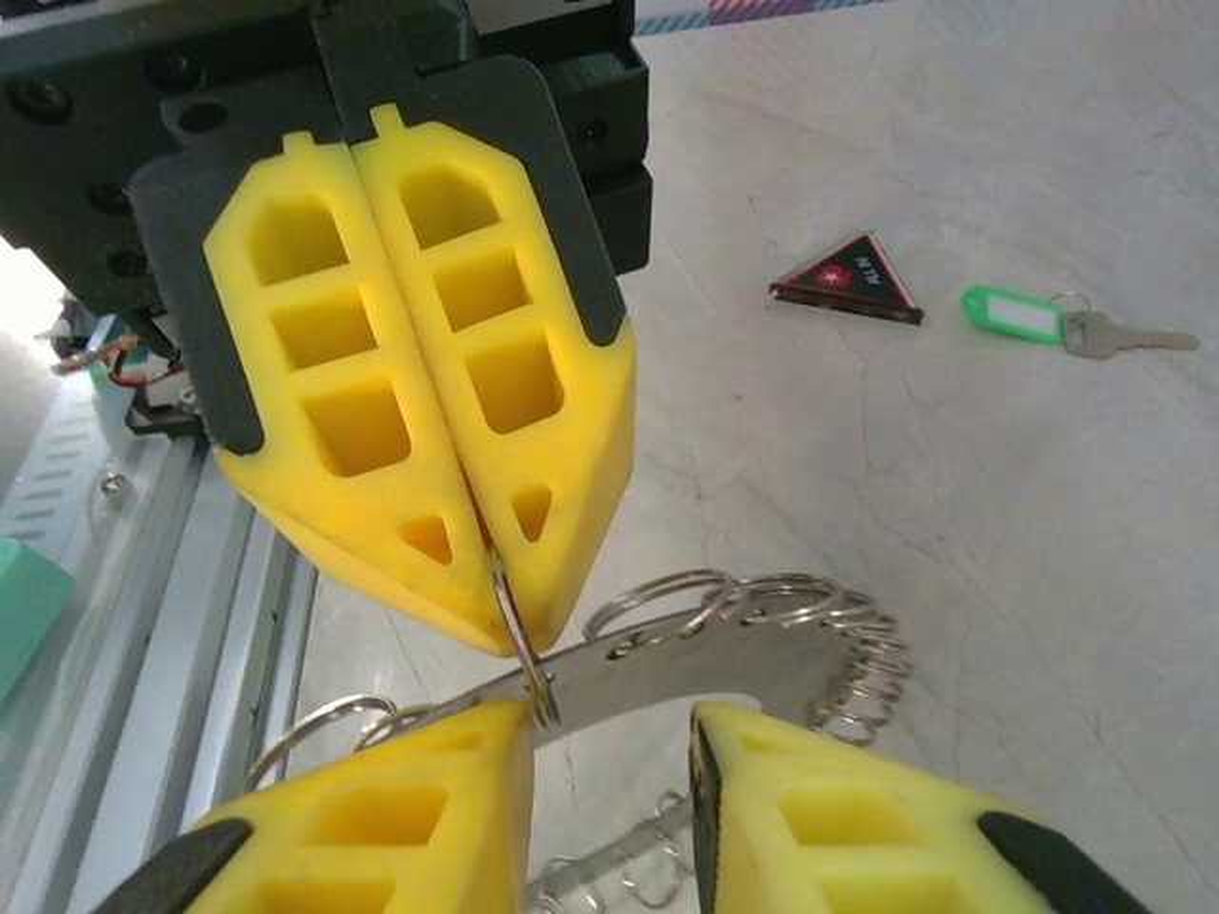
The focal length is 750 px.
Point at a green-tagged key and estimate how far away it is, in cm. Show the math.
Pixel: (997, 309)
Opposite edges: (963, 301), (1061, 325)
Size in pixels = √((1061 - 963)² + (325 - 301)²) = 101 px
True size ≈ 4.3 cm
Depth = focal length · true size / size in pixels = 750 · 4.3 / 101 = 31.9 cm
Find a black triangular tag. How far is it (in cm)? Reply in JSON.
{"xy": [852, 280], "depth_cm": 35.1}
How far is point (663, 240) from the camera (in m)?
0.397
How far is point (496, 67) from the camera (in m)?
0.096
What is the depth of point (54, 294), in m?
0.421
